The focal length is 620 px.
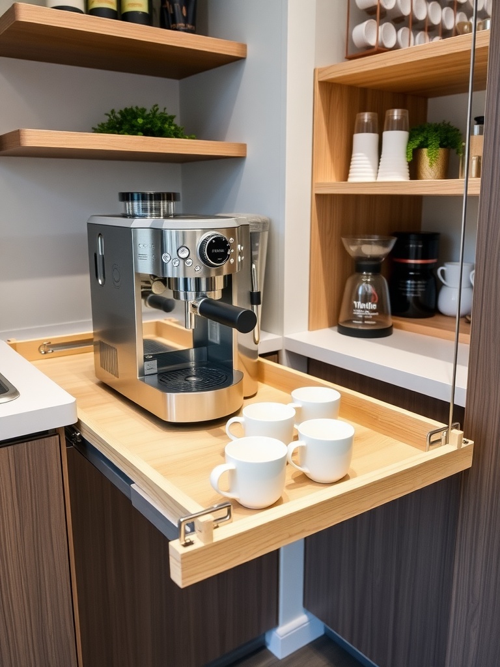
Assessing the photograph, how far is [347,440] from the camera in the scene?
913mm

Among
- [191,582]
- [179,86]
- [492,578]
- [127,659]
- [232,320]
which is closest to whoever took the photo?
[191,582]

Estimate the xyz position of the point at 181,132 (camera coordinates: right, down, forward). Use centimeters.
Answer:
(-17, -50, 154)

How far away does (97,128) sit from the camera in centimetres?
156

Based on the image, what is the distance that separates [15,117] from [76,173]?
0.65ft

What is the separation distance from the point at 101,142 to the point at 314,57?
0.54 m

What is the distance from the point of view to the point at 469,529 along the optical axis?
1.14m

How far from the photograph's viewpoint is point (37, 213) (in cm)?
162

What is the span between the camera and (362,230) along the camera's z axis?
166cm

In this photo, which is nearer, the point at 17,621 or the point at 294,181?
the point at 17,621

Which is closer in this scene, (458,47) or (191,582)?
(191,582)

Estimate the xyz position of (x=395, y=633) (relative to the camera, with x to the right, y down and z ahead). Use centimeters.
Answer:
(35, 71, 147)

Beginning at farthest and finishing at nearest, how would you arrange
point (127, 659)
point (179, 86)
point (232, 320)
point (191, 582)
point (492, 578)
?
point (179, 86)
point (127, 659)
point (492, 578)
point (232, 320)
point (191, 582)

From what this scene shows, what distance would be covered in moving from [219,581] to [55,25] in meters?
1.34

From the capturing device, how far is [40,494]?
1062 mm

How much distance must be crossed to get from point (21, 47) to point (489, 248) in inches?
44.6

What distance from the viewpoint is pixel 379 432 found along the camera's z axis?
1145 mm

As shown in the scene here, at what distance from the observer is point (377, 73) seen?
1378 mm

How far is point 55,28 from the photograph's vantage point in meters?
1.28

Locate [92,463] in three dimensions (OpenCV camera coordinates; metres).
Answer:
(-0.28, 0.23, 1.09)

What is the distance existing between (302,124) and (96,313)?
0.65m

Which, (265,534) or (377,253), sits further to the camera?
(377,253)

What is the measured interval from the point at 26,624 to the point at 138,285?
63cm
